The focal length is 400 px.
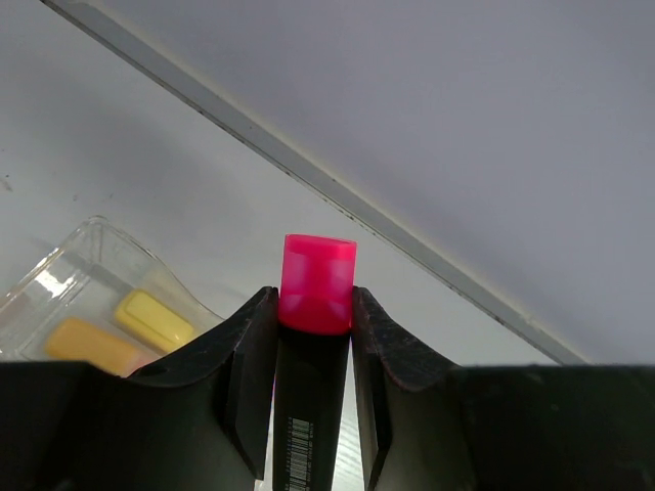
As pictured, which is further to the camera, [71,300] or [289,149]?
[289,149]

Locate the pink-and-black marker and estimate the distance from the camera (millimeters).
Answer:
(318, 281), 124 millimeters

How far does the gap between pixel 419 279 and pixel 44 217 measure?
0.302 m

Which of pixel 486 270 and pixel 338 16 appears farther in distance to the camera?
pixel 486 270

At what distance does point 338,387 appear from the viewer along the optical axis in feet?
0.414

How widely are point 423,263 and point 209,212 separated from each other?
214 mm

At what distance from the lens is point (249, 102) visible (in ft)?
1.148

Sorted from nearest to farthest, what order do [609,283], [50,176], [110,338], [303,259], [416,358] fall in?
[416,358] → [303,259] → [110,338] → [50,176] → [609,283]

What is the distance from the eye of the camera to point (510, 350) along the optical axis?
1.368 ft

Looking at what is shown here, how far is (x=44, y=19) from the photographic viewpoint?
0.289 m

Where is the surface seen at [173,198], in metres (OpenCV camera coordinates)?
(-0.115, -0.038, 0.293)

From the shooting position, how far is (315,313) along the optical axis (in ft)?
0.406

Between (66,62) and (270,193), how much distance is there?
17.4 centimetres

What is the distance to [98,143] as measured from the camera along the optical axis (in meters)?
0.279

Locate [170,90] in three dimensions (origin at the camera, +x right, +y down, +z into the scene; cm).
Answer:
(-13.0, -13.1, 32.4)

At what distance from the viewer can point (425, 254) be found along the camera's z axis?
1.331 ft

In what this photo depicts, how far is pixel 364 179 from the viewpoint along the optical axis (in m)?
0.375

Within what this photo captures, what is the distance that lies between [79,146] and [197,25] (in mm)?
129
